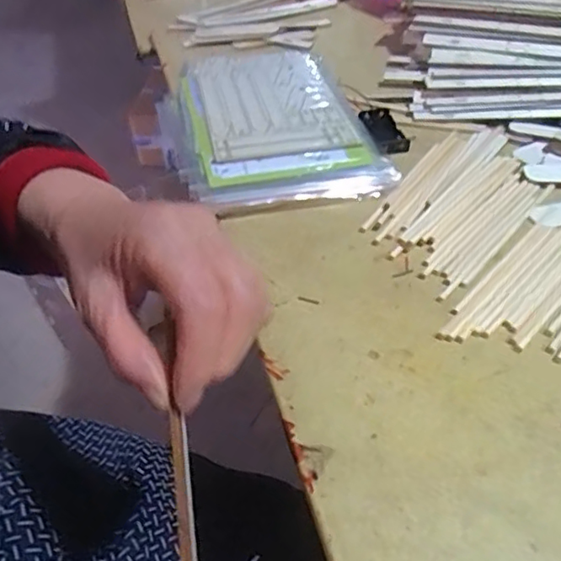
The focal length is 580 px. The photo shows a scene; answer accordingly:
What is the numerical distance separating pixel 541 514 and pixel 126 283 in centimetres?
23.2

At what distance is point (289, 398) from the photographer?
0.342 metres

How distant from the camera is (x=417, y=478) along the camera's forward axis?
304 mm

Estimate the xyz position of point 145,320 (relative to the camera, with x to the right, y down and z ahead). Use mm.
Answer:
(-300, 89, 1292)

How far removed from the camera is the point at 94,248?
265 mm

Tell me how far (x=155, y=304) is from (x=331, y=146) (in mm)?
882

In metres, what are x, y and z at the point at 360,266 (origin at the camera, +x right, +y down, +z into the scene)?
(0.059, -0.010, 0.428)

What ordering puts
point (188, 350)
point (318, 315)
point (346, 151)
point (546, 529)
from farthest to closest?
point (346, 151), point (318, 315), point (546, 529), point (188, 350)

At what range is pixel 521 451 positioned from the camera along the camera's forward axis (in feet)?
1.037

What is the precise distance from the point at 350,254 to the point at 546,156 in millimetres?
217

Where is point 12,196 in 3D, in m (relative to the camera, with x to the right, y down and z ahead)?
(-0.145, -0.045, 0.315)

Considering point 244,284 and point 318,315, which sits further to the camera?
point 318,315

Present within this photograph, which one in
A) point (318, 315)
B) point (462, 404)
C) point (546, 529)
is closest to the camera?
point (546, 529)

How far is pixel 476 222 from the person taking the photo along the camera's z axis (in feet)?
1.486

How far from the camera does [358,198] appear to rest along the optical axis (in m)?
0.477

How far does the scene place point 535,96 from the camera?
571mm

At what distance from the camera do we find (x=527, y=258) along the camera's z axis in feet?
1.392

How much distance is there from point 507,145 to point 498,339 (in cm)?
23.9

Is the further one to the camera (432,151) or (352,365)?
(432,151)

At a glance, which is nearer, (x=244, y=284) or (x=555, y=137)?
(x=244, y=284)

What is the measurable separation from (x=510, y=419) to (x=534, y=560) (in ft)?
0.254

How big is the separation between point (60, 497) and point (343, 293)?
0.252m

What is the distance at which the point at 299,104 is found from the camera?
1.855 ft
